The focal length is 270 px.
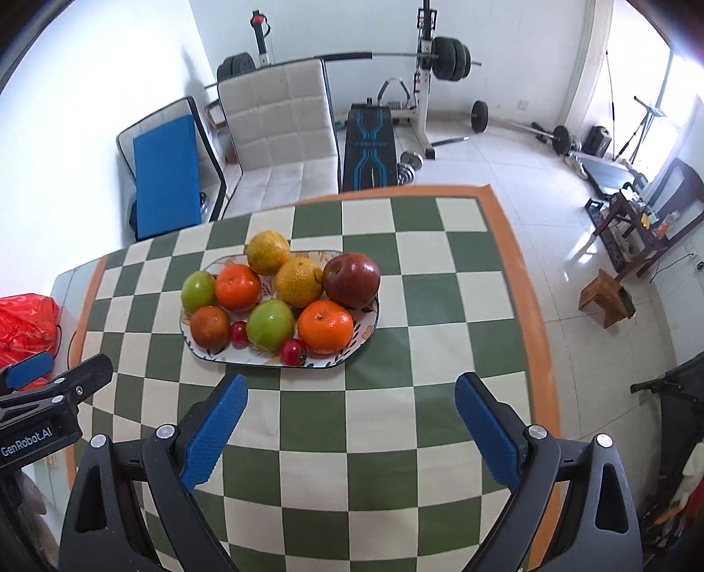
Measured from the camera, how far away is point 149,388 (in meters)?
0.320

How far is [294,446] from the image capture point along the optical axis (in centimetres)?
28.3

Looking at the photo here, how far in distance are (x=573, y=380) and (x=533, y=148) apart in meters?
1.925

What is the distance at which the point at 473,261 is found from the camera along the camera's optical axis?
372mm

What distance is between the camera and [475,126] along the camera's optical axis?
1.717m

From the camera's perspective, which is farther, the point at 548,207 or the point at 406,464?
the point at 548,207

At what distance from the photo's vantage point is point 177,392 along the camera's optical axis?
1.039 feet

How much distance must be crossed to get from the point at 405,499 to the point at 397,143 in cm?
200.4

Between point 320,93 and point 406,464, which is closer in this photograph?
point 406,464

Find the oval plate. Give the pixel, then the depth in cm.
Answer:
(372, 326), 31.3 cm

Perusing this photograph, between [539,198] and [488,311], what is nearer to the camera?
[488,311]

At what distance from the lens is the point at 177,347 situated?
347mm

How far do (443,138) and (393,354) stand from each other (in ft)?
6.532

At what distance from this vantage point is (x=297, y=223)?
0.426m

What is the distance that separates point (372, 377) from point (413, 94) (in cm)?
200.3

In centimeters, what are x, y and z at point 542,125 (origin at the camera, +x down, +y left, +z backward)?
(-166.8, -185.2, -169.7)

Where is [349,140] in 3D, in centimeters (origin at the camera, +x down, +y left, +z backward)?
(-94.4, 0.2, -142.5)

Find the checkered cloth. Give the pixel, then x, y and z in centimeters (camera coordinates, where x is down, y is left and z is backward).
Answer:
(379, 440), at (16.3, -3.4, -28.1)

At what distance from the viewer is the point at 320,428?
0.291 m
